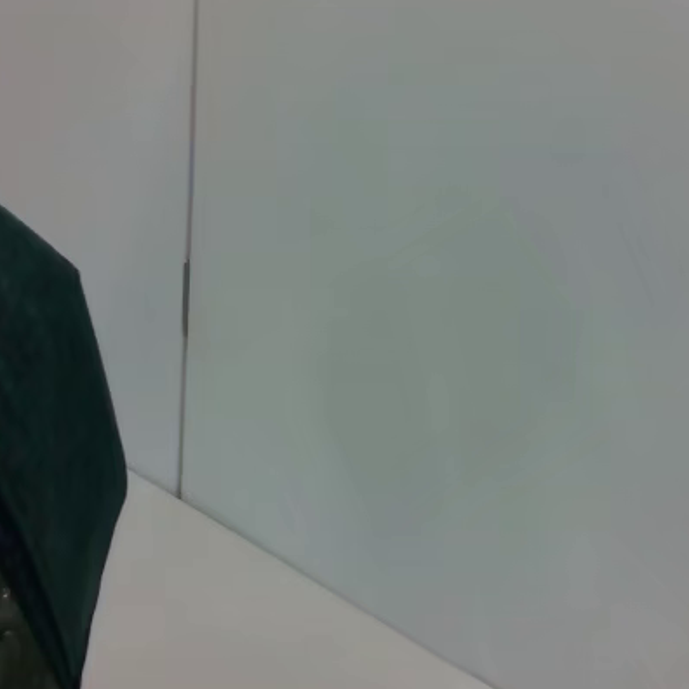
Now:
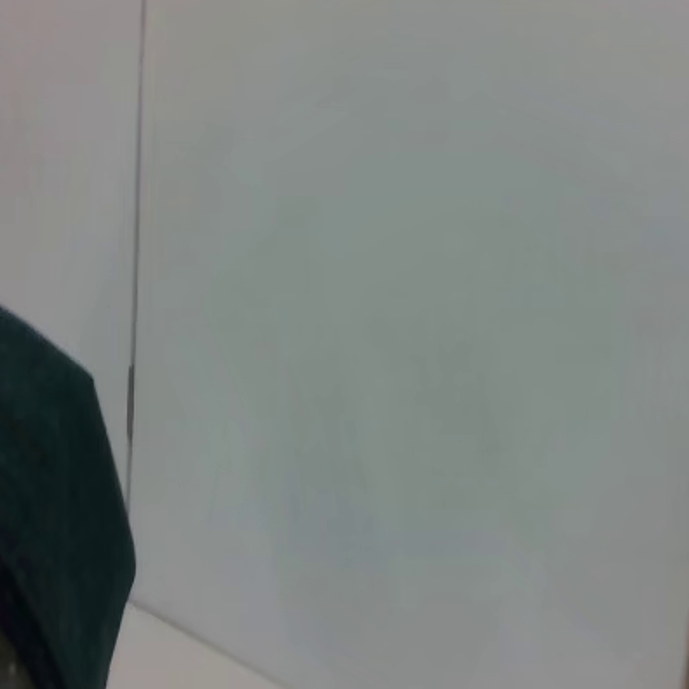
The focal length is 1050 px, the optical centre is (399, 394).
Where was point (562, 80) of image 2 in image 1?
out of view
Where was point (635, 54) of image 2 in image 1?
out of view
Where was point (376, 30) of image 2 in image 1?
out of view
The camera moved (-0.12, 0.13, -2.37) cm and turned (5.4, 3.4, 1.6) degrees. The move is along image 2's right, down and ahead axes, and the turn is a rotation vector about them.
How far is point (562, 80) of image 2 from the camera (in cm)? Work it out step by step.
In image 1: out of view, so can't triangulate
Depth ≈ 39.3 cm
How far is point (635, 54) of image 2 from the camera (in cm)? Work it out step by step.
In image 1: out of view, so can't triangulate
Depth ≈ 36.8 cm
